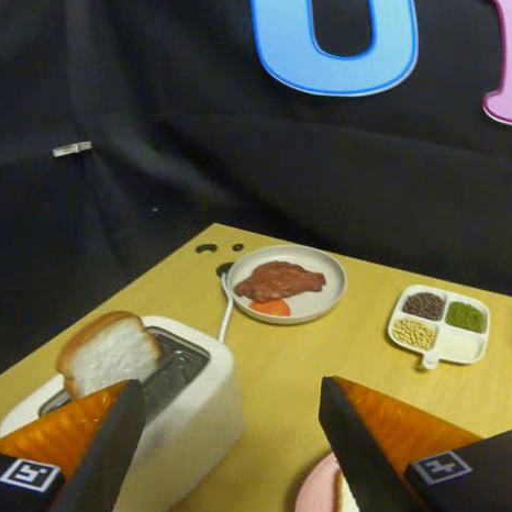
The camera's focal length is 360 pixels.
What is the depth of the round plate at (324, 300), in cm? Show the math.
Real size: about 21.7 cm
Opposite edges: (222, 285), (345, 285)
Size in pixels = 345 - 222 = 123 px
Depth = focal length * real size / size in pixels = 360 * 21.7 / 123 = 63.5 cm
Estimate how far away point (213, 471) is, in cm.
32.4
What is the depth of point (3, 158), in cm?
68.6
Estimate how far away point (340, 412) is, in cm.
11.5
